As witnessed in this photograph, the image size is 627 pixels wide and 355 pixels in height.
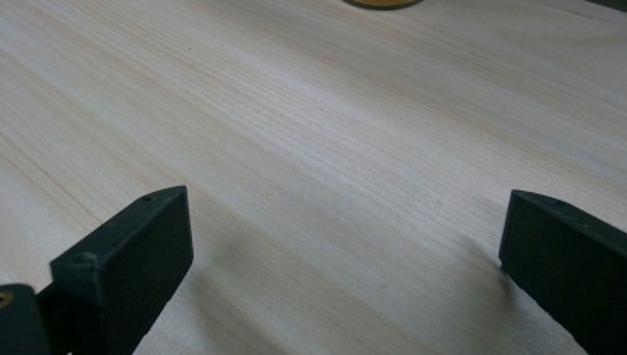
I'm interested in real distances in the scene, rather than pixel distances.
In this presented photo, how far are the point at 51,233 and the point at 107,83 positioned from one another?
6.9cm

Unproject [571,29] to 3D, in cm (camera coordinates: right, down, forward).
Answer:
(11.8, -6.8, 14.9)

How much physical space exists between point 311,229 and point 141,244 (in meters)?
0.06

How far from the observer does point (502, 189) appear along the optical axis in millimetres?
112

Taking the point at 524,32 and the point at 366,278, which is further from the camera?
the point at 524,32

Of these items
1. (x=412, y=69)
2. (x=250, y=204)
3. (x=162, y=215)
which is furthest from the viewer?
(x=412, y=69)

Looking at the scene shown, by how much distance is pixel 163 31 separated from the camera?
0.527ft

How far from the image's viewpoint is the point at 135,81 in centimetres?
14.4

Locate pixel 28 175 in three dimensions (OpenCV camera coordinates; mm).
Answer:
(-106, -1, 123)

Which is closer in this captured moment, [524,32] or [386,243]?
[386,243]

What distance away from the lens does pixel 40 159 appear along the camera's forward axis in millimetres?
126

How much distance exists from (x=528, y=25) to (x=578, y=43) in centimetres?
2.2

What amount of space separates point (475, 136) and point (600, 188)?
4.3 cm

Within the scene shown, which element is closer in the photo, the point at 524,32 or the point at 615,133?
the point at 615,133

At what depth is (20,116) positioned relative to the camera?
13.7 centimetres

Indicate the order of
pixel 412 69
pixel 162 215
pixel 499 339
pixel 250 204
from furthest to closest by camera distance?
1. pixel 412 69
2. pixel 250 204
3. pixel 499 339
4. pixel 162 215

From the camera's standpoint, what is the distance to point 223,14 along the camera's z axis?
0.541 feet

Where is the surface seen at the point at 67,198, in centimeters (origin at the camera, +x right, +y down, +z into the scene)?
(-8.7, 0.8, 11.7)

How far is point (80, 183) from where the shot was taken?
0.12 meters

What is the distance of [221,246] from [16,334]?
0.205 feet

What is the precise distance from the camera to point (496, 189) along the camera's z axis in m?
0.11

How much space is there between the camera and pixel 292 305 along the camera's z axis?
3.82 inches

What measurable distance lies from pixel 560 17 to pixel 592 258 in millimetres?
142
